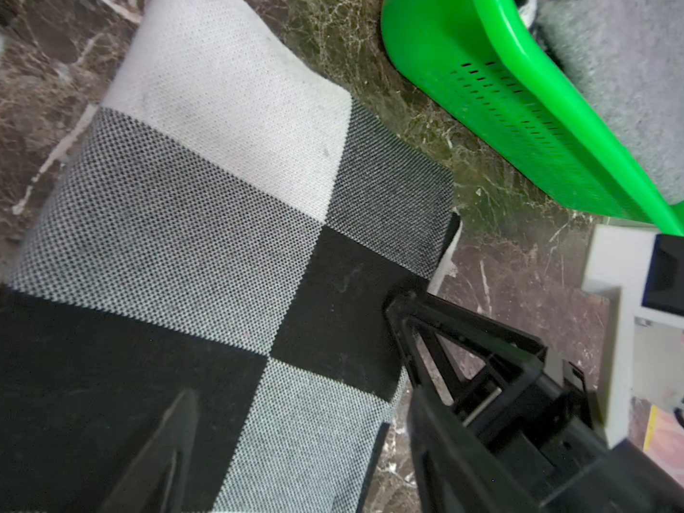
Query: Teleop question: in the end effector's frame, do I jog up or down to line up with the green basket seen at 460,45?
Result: Up.
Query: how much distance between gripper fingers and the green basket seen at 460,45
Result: Around 0.185 meters.
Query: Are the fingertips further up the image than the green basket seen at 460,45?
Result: No.
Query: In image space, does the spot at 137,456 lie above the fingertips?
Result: No.
